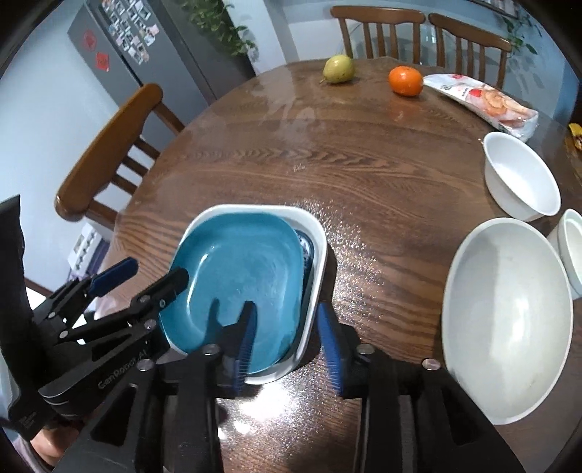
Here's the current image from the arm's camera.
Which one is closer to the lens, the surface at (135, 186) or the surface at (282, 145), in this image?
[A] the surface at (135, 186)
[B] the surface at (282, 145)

[B] the surface at (282, 145)

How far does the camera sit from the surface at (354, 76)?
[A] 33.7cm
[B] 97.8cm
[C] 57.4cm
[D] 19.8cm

[A] 33.7cm

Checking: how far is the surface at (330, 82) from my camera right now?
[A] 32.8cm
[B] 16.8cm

[A] 32.8cm

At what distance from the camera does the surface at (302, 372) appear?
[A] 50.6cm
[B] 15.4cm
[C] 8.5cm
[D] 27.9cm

[B] 15.4cm

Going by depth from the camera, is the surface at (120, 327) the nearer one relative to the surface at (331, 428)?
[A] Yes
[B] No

[A] Yes

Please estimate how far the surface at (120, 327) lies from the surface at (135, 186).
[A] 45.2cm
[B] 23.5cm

[A] 45.2cm

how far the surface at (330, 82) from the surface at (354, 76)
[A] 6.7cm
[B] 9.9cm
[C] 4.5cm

[A] 6.7cm

